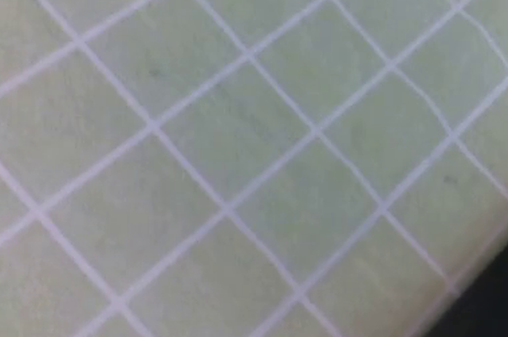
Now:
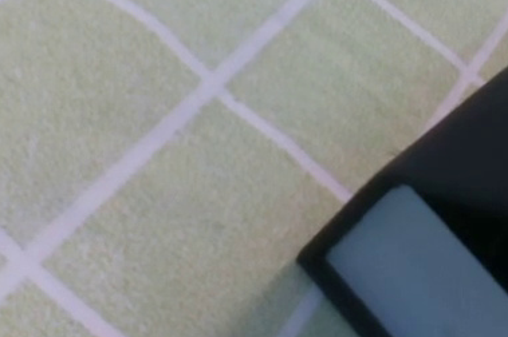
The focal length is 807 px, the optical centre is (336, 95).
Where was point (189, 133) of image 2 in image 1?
[286, 325]
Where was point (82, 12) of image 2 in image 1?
[238, 249]
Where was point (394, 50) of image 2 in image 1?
[409, 270]
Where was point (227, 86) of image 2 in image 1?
[309, 296]
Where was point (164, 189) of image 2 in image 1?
out of view
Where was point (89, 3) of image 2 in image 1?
[242, 242]
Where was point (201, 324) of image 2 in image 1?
out of view
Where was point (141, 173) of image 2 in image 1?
out of view
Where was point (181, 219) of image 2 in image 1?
out of view
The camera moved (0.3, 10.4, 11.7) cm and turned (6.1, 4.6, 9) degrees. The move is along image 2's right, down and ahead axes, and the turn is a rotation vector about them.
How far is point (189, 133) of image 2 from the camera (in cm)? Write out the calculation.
In image 1: (286, 325)
Lens distortion: small
Corrected for the turn = (286, 325) rotated by (-6.1, -4.6, -9) degrees = (263, 433)
Shift in y = 433 − 133 = 300 px
Pixels from centre = 433 − 95 = 338 px
Depth = (focal length × move down − pixels from centre × move ahead) ÷ shift = (807 × 10.4 − 338 × 11.7) ÷ 300 = (8392.8 − 3954.6) ÷ 300 = 4438.2 ÷ 300 = 14.8 cm
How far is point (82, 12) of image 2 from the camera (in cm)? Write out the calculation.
In image 1: (238, 249)
Lens distortion: small
Corrected for the turn = (238, 249) rotated by (-6.1, -4.6, -9) degrees = (201, 362)
Shift in y = 362 − 12 = 350 px
Pixels from centre = 362 − 95 = 267 px
Depth = (focal length × move down − pixels from centre × move ahead) ÷ shift = (807 × 10.4 − 267 × 11.7) ÷ 350 = (8392.8 − 3123.9) ÷ 350 = 5268.9 ÷ 350 = 15.1 cm
